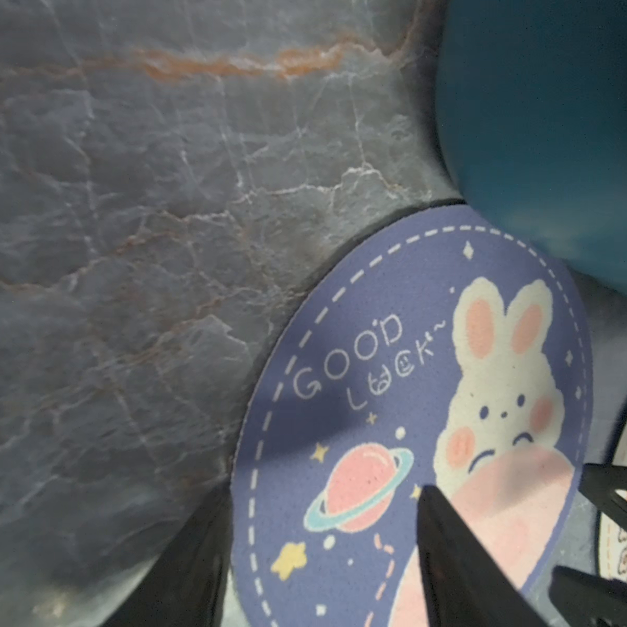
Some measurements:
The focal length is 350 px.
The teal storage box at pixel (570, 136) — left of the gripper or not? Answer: No
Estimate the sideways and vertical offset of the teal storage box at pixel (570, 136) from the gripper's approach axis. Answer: 2.0 in right, then 3.4 in up.
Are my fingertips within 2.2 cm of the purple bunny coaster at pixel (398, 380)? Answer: No
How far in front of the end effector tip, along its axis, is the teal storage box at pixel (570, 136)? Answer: Approx. 0.6 in.
